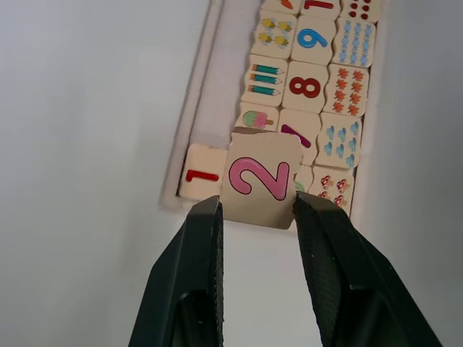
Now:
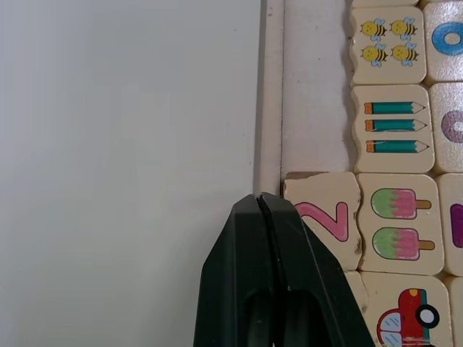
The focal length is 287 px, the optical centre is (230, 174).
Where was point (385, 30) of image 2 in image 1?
[275, 25]
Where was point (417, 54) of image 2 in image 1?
[288, 43]
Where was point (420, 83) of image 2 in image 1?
[285, 59]
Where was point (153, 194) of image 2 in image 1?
[125, 96]
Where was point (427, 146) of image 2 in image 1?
[279, 93]
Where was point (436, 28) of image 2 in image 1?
[301, 30]
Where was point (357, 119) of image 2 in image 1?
[247, 72]
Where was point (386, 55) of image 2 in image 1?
[271, 39]
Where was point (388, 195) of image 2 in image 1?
[253, 115]
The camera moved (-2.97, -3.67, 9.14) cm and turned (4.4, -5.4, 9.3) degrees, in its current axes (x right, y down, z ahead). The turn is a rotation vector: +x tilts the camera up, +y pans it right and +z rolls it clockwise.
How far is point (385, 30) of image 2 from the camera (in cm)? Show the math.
Same point in image 1: (275, 25)
Lens distortion: small
With the camera's turn undone = (275, 25) rotated by (-4.4, 5.4, -9.3) degrees = (278, 43)
Disparity in x = 278 - 385 = -107 px
Pixels from centre = 278 - 230 = 48 px
Depth = (focal length · move right - pixels from centre · move ahead) / disparity = (287 · (-2.97) - 48 · 9.14) / (-107) = (-852.39 - 438.72) / (-107) = -1291.11 / (-107) = 12.1 cm
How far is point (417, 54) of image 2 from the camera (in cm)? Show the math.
Same point in image 1: (288, 43)
Lens distortion: small
With the camera's turn undone = (288, 43) rotated by (-4.4, 5.4, -9.3) degrees = (294, 57)
Disparity in x = 294 - 417 = -123 px
Pixels from centre = 294 - 230 = 64 px
Depth = (focal length · move right - pixels from centre · move ahead) / disparity = (287 · (-2.97) - 64 · 9.14) / (-123) = (-852.39 - 584.96) / (-123) = -1437.35 / (-123) = 11.7 cm
